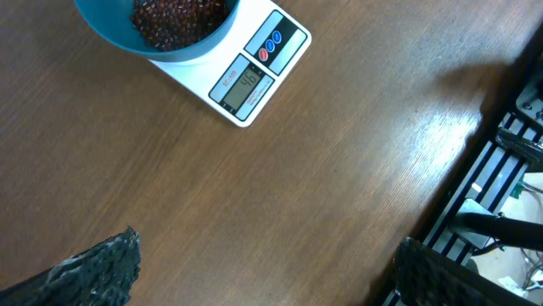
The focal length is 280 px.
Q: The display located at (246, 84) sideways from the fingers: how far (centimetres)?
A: 3.2 cm to the left.
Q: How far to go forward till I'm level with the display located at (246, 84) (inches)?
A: 10.9 in.
